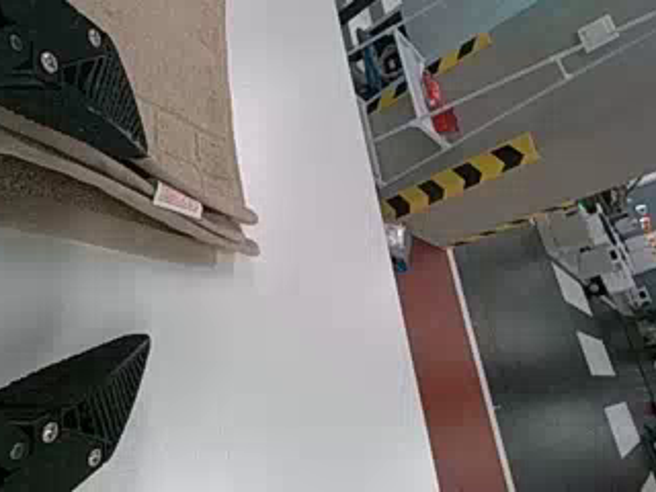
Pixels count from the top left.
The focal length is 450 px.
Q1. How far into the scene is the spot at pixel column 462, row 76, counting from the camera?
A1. 2.21 m.

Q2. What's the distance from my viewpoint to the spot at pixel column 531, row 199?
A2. 2.38 m.

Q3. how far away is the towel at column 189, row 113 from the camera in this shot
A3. 0.28 m.

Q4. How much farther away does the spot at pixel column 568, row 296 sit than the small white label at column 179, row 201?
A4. 6.01 m.

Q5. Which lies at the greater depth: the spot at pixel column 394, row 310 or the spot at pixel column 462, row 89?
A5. The spot at pixel column 462, row 89.

